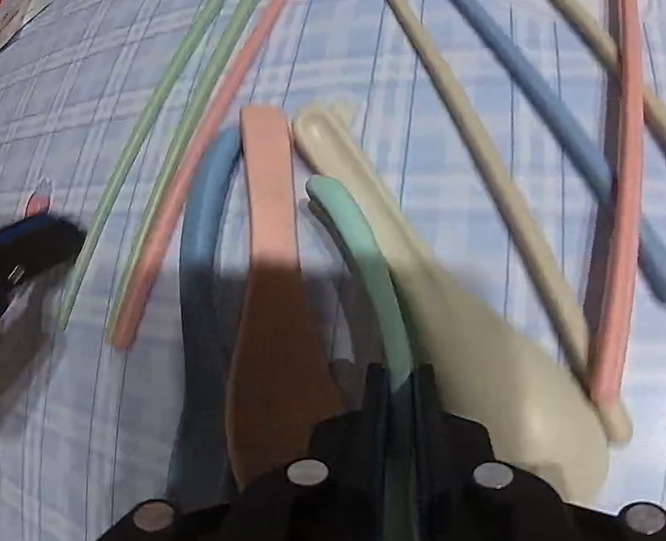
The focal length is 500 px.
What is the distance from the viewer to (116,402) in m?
0.181

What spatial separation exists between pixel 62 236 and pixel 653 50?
9.59 inches

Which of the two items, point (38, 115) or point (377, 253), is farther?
point (38, 115)

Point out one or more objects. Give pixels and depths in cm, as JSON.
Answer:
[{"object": "green spoon", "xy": [375, 278], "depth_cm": 13.2}]

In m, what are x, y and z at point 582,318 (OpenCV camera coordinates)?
(0.069, 0.014, 0.127)

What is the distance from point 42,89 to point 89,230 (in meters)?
0.137

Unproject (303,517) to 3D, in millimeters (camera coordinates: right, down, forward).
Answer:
(-6, 38, 70)

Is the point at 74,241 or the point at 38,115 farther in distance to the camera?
the point at 38,115

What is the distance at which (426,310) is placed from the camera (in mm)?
131

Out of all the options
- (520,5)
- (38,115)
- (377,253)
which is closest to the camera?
(377,253)

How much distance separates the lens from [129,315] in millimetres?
186

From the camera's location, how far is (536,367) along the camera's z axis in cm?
11.4

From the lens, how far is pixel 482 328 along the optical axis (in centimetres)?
12.4

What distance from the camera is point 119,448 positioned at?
0.576 feet

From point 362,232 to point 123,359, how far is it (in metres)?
0.113

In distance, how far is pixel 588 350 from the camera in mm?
122

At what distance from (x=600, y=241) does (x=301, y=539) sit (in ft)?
0.380

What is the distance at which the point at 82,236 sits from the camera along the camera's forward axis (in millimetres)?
204
